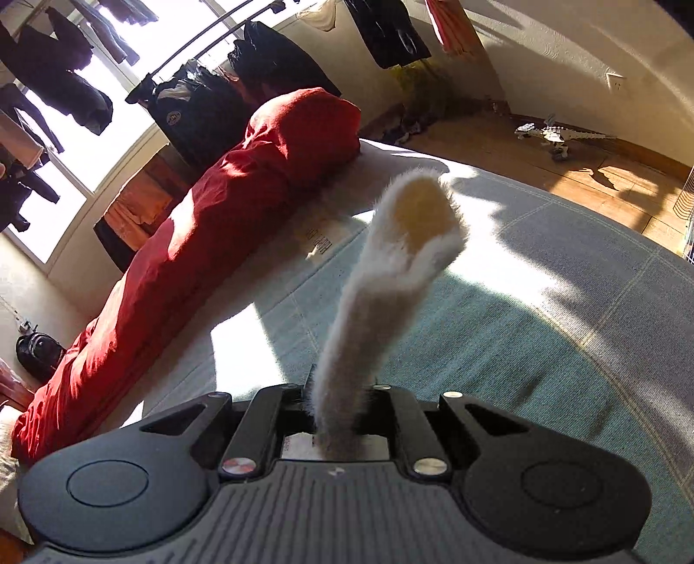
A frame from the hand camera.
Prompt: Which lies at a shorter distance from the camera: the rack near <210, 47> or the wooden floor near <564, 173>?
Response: wooden floor

